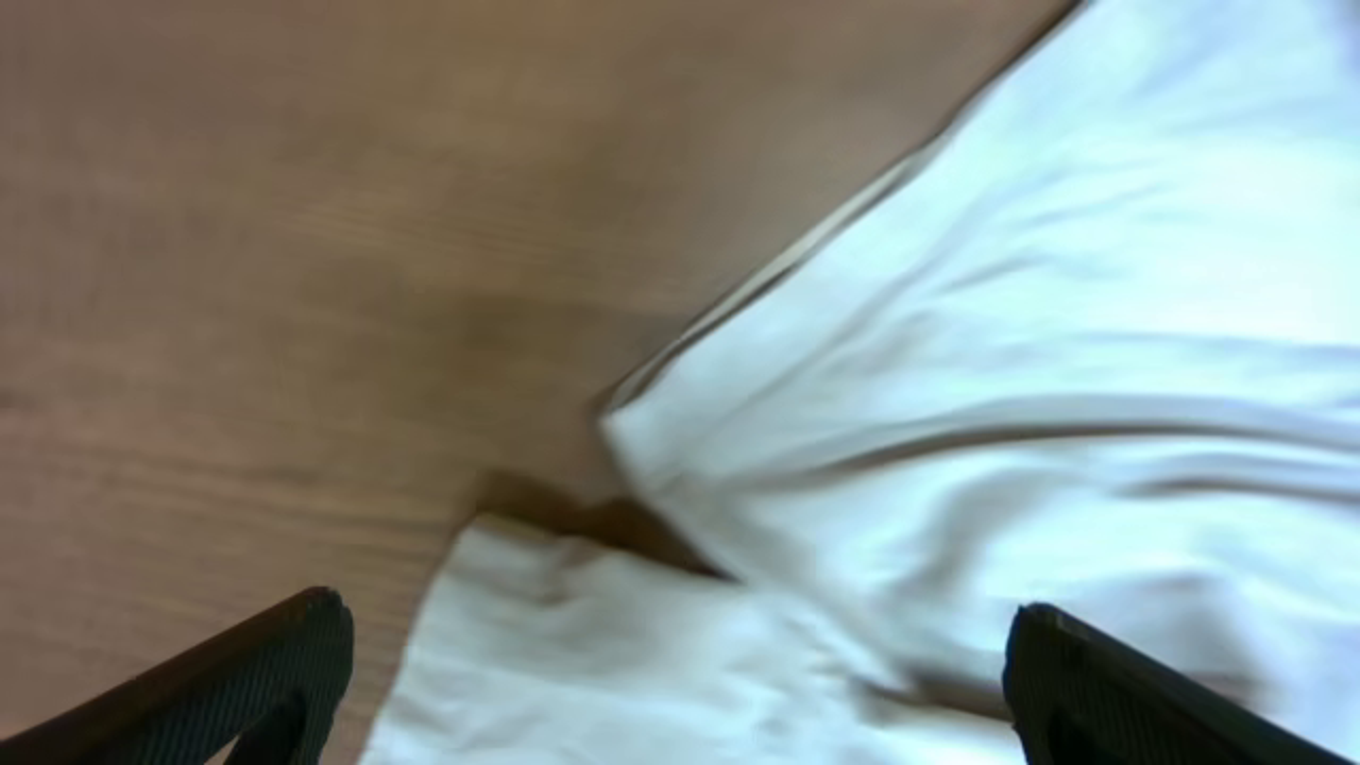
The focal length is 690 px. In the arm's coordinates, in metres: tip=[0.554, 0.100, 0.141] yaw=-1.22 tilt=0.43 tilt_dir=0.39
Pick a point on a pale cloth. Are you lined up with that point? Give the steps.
Pale cloth: pixel (1023, 406)
Going straight down, the gripper lands at: (687, 470)
Gap right in the picture ≈ 0.113 m
Gap up in the picture ≈ 0.024 m
Picture right, in the arm's axes = (cos(yaw), sin(yaw)) = (cos(-1.22), sin(-1.22)) = (0.344, -0.939)
Picture up, in the arm's axes = (-sin(yaw), cos(yaw)) = (0.939, 0.344)
Move = gap right · picture right + gap up · picture up = 0.113 · (0.344, -0.939) + 0.024 · (0.939, 0.344) = (0.061, -0.098) m
Goal = tip + move = (0.554, 0.100) + (0.061, -0.098) = (0.615, 0.002) m
Distance to move = √(0.061² + (-0.098)²) = 0.115 m
Lined up (within 0.02 m)? 0.115 ≥ 0.02, so no
